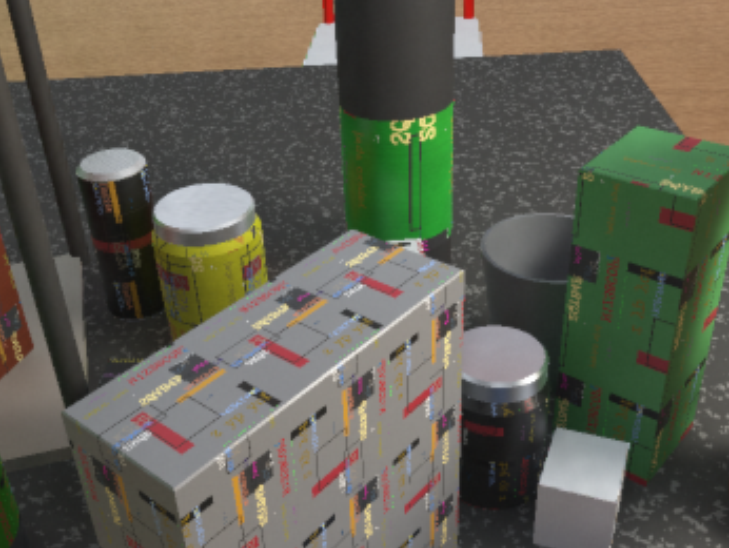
What's the distance from my viewpoint to the can at (123, 230)? Use cm. 67.9
Using depth, how far is the spot at pixel (580, 329) from the box at (645, 289)? Use cm. 5.4
Tell me the distance from the viewpoint to the box at (645, 289). Use cm. 49.4
Tell me the distance from the viewpoint to the jar at (502, 416). Use cm. 49.8
is the spot at pixel (159, 473) further away than 10 cm from cam Yep.
Tell me the distance from the camera to the spot at pixel (525, 262). Use cm. 65.8
Depth check: which is nearer the camera, the spot at pixel (319, 30) or the spot at pixel (513, 403)? spot at pixel (513, 403)
